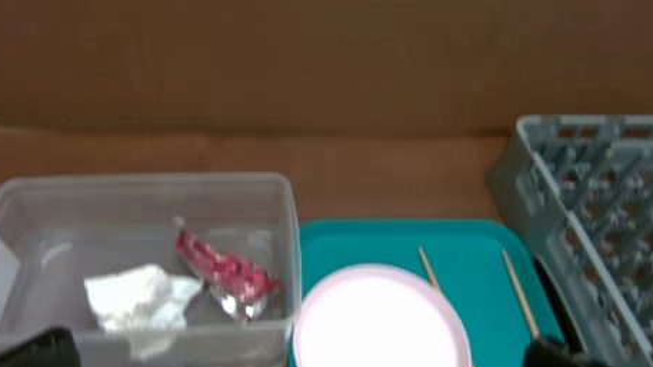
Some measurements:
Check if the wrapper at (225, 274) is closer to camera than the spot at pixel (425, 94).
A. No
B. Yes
B
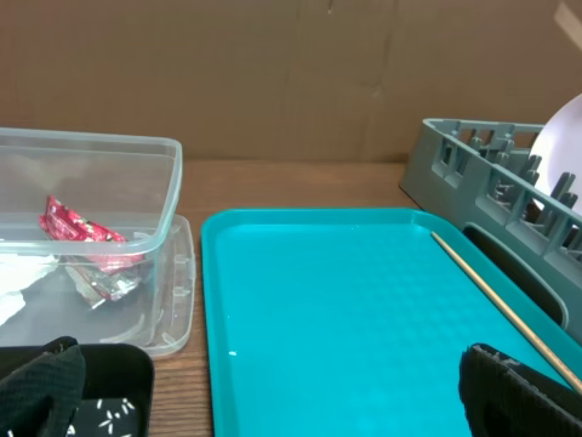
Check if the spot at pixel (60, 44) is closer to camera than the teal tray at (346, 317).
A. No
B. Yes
A
